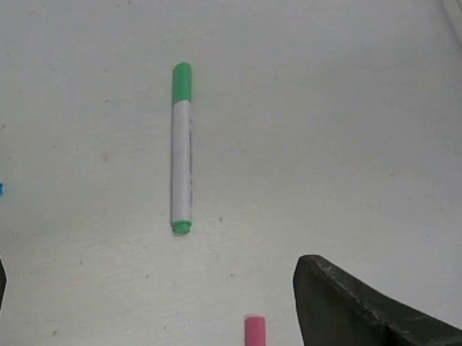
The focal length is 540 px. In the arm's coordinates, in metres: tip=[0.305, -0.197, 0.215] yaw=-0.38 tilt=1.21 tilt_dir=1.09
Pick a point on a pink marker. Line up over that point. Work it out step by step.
Pink marker: pixel (255, 323)
Going straight down, the gripper lands at: (82, 327)
Gap right in the image ≈ 0.111 m
Gap up in the image ≈ 0.005 m
Image right, in the arm's axes = (cos(yaw), sin(yaw)) = (cos(-0.38), sin(-0.38)) = (0.929, -0.371)
Image up, in the arm's axes = (-sin(yaw), cos(yaw)) = (0.371, 0.929)
Move = gap right × image right + gap up × image up = 0.111 × (0.929, -0.371) + 0.005 × (0.371, 0.929) = (0.105, -0.037) m
Target = tip + move = (0.305, -0.197) + (0.105, -0.037) = (0.410, -0.234) m
Length of the move = √(0.105² + (-0.037)²) = 0.111 m
Lined up before the move (within 0.02 m)? 0.111 ≥ 0.02, so no
